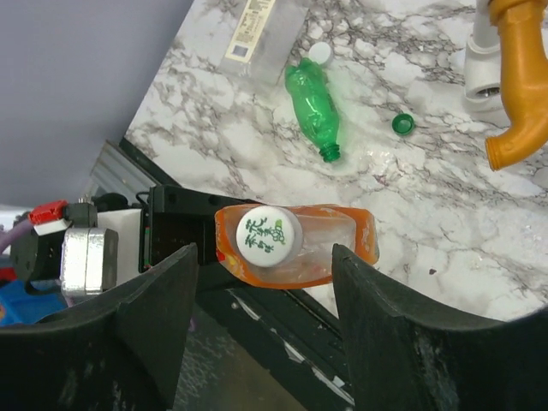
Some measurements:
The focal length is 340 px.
Measured against the orange tap, the slim green bottle falls to the left in the image.
the depth move for the slim green bottle to reach the orange tap, relative to the camera, is closer
